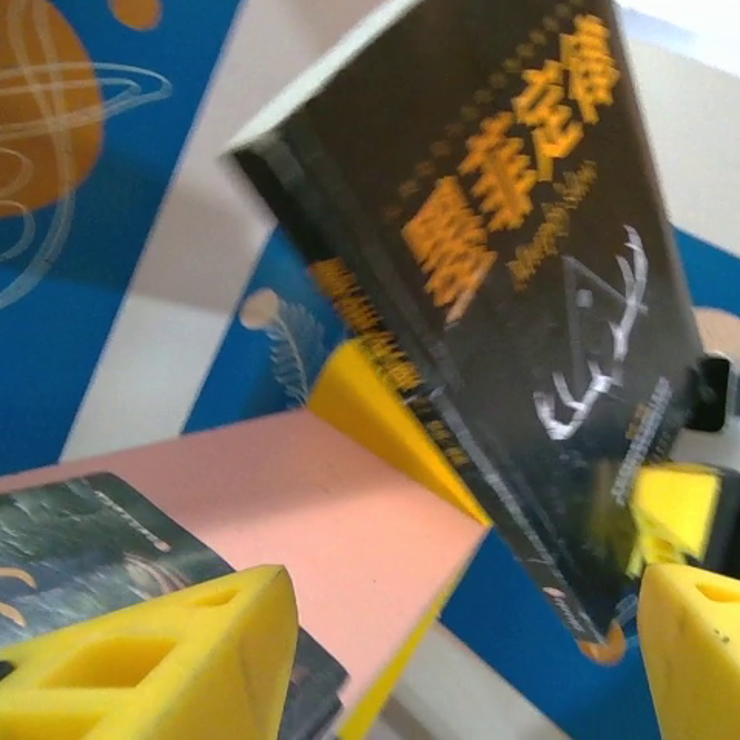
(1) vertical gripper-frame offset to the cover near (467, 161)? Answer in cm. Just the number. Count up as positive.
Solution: 5.4
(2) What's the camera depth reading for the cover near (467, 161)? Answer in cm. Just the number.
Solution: 14.8
